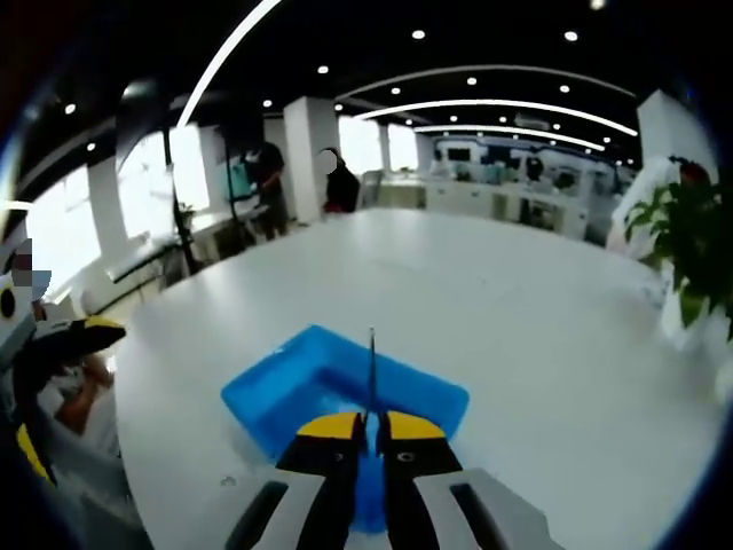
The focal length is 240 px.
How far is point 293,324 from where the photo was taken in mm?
347

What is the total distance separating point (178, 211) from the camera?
604 mm

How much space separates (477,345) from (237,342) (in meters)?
0.330

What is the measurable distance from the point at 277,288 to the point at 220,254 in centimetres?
236.9

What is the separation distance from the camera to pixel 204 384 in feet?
0.791

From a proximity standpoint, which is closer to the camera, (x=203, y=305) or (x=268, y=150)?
(x=203, y=305)

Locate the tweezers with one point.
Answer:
[371, 372]

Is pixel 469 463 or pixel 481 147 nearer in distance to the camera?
pixel 469 463

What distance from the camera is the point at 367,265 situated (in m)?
0.520

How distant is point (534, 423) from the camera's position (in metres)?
0.167

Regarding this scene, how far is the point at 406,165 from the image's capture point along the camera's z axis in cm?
507.9

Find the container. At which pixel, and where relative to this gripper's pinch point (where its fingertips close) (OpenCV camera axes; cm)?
(332,390), offset (-4.1, 3.7, 10.9)

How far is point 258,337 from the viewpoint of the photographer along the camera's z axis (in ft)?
1.060

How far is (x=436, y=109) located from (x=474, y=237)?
5.291 meters

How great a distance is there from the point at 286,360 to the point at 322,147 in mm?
3971

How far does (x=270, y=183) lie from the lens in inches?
83.48

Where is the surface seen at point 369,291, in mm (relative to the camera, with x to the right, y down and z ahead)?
(1, -5, 416)

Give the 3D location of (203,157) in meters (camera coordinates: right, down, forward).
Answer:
(-2.580, -2.139, 2.679)

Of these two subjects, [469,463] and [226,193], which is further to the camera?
[226,193]
